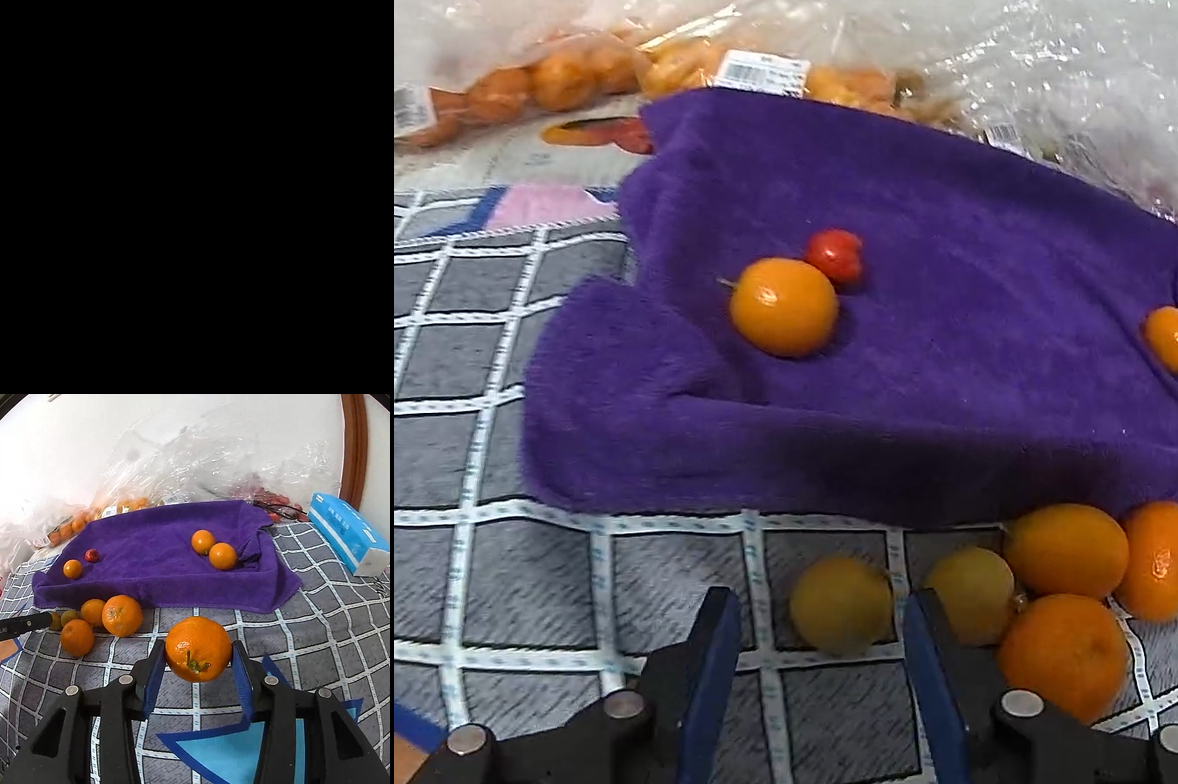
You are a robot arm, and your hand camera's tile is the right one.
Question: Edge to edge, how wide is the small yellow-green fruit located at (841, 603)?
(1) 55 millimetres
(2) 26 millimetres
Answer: 2

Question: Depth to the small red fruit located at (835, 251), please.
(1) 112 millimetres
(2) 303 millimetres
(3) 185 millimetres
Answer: 3

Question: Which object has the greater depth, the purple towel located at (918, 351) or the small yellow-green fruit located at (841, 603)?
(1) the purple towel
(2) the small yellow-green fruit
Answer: 1

